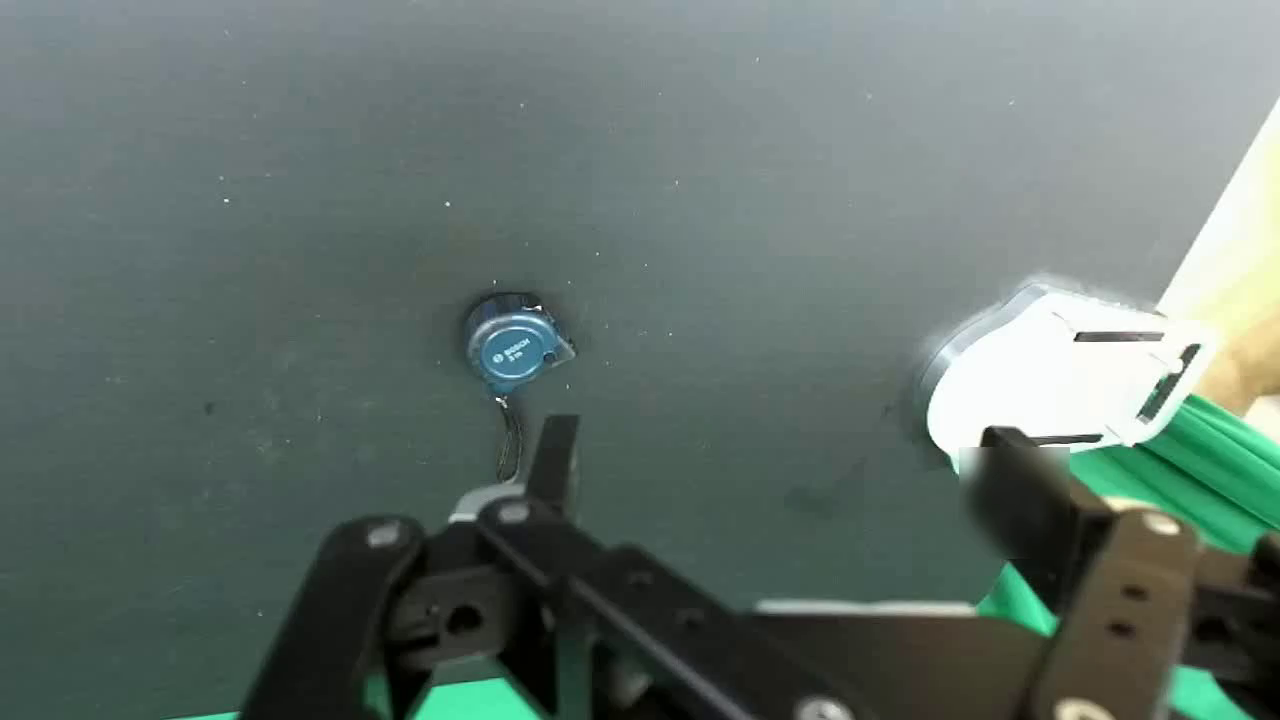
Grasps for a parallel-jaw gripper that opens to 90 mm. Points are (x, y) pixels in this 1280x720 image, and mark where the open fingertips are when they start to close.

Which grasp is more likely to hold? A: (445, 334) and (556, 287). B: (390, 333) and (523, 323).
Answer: A

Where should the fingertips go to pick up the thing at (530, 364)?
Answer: [[451, 338], [578, 315]]

